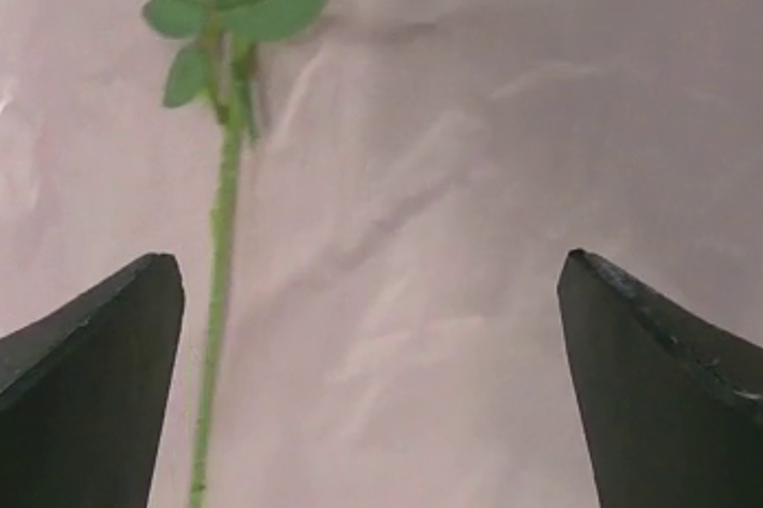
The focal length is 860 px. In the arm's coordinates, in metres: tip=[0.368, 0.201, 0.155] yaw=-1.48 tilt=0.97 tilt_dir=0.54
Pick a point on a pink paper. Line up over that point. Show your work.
Pink paper: pixel (700, 5)
Where the gripper would land: (610, 213)
Offset right in the picture ≈ 0.027 m
Offset up in the picture ≈ 0.060 m
Picture right, in the arm's axes = (cos(yaw), sin(yaw)) = (cos(-1.48), sin(-1.48)) = (0.091, -0.996)
Picture up, in the arm's axes = (-sin(yaw), cos(yaw)) = (0.996, 0.091)
Move = offset right × picture right + offset up × picture up = 0.027 × (0.091, -0.996) + 0.060 × (0.996, 0.091) = (0.062, -0.021) m
New position = tip + move = (0.368, 0.201) + (0.062, -0.021) = (0.430, 0.180) m
Distance to move = √(0.062² + (-0.021)²) = 0.065 m
Already lined up (within 0.02 m)? 0.065 ≥ 0.02, so no
